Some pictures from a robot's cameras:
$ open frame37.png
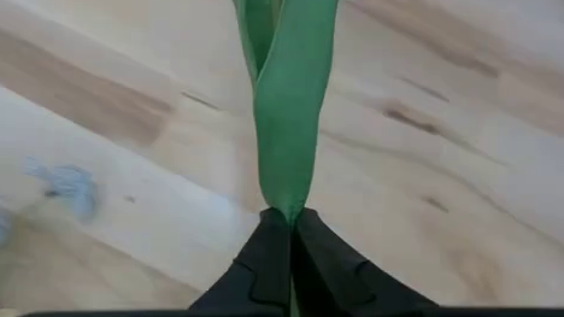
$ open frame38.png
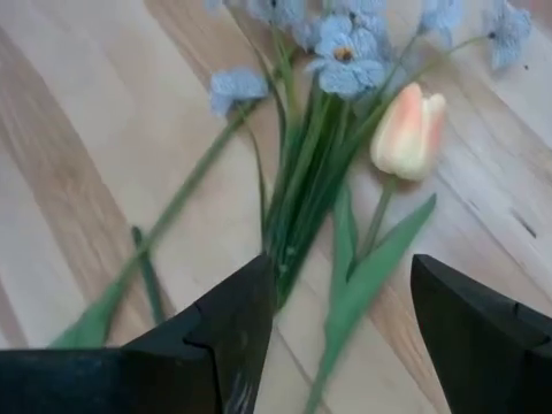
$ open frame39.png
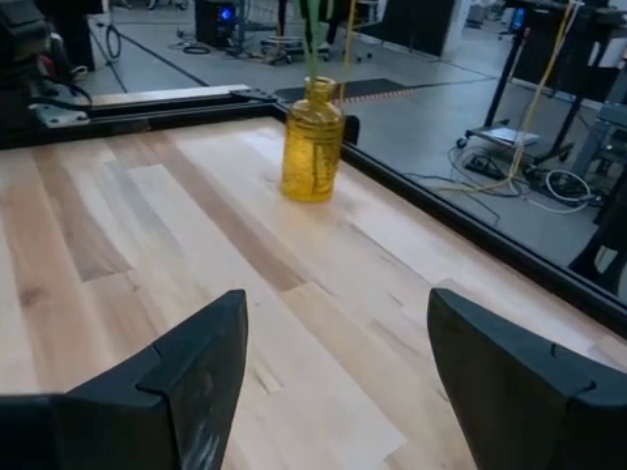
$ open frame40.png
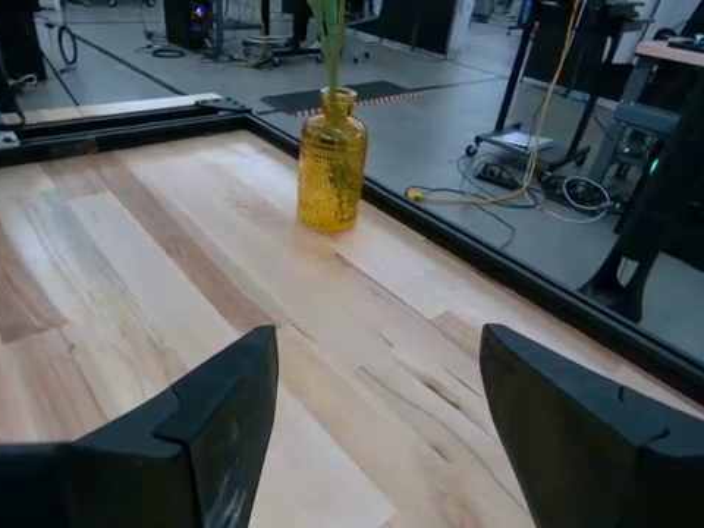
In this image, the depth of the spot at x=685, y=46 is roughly 226 cm.
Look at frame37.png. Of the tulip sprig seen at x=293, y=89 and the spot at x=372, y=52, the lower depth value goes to the tulip sprig seen at x=293, y=89.
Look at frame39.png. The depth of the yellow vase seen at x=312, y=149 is 46 cm.
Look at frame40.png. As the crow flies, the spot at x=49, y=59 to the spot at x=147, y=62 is 76 cm.
